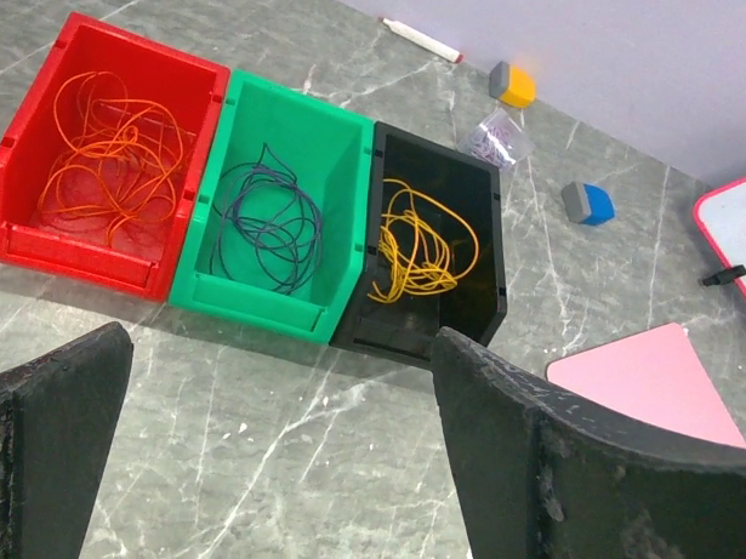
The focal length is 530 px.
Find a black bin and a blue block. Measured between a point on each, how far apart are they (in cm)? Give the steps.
Black bin: at (389, 331), depth ≈ 39.4 cm
Blue block: at (586, 198), depth ≈ 57.4 cm
Difference across the image ≈ 27.8 cm
Depth difference = 57.4 - 39.4 = 18.0 cm
Distance = √(difference across the image² + depth difference²) = √(27.8² + 18.0²) = 33.1 cm
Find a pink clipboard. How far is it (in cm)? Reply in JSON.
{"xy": [643, 376], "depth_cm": 51.9}
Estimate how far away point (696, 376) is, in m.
0.547
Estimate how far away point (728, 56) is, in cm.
57.1
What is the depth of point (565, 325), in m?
0.516
